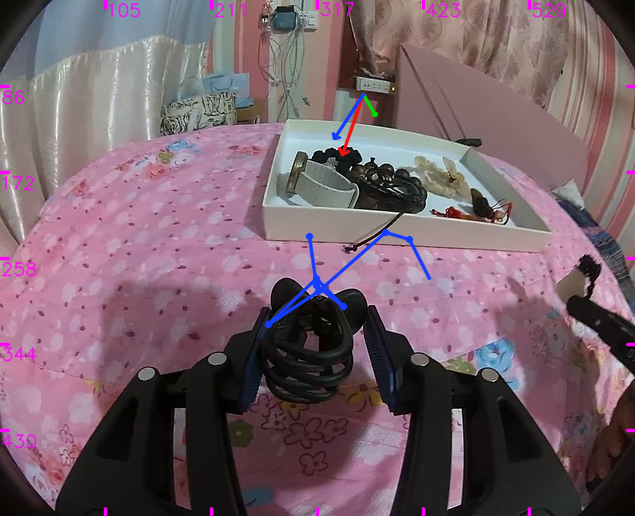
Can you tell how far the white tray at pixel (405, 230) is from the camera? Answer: around 18.7 cm
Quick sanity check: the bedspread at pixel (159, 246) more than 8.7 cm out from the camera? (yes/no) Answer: yes
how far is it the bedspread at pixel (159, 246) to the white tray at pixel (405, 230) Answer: around 20.4 cm
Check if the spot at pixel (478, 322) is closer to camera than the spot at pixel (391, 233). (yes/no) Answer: yes
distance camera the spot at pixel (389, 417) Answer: around 10.2 cm
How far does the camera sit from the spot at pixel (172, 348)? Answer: around 11.9 cm
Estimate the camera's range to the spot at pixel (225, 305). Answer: around 14.6 cm
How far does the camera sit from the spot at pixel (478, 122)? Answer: around 86.6 cm
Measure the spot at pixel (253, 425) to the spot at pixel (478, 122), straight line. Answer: around 132.2 cm
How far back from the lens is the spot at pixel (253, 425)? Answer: around 9.6 cm
